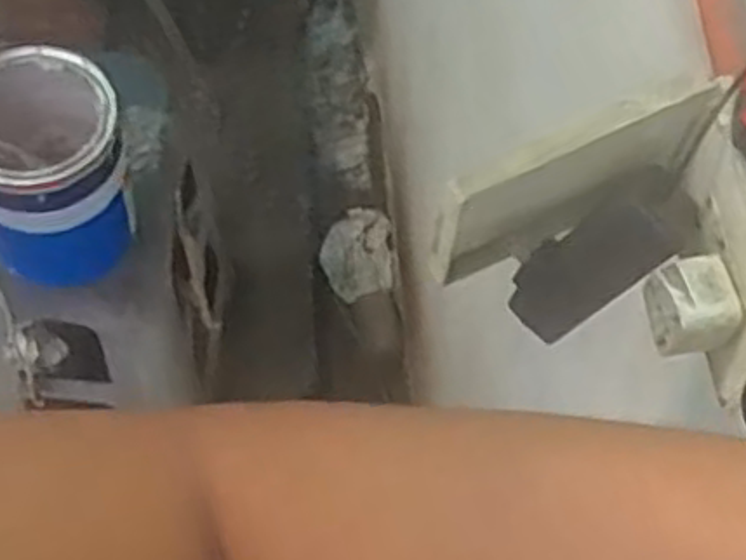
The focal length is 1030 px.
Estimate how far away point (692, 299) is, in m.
0.44
